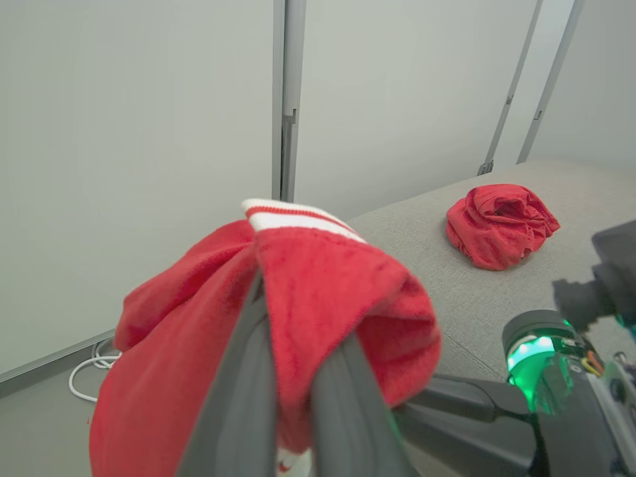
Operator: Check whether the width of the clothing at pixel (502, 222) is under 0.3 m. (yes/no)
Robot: Yes
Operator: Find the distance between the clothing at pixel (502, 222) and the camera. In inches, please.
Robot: 17.9
